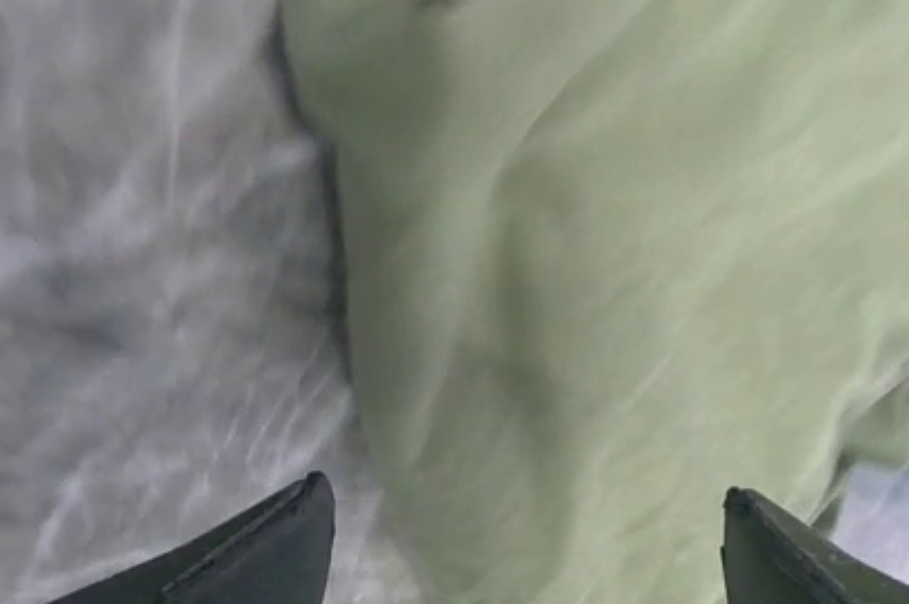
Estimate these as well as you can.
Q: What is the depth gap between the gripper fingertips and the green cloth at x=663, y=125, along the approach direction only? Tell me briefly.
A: About 8.6 cm.
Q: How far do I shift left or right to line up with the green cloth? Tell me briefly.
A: Best guess: 2.8 cm to the right.
